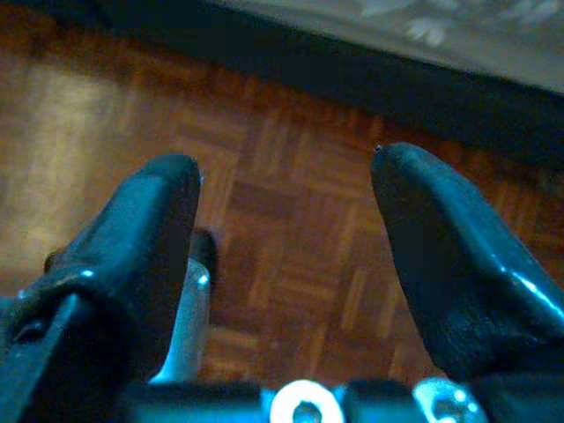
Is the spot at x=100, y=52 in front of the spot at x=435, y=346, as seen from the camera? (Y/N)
N

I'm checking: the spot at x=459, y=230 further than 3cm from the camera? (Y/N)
Y

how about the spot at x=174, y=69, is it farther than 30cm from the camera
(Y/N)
Y

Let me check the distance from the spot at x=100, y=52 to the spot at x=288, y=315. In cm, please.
Approx. 60.4cm

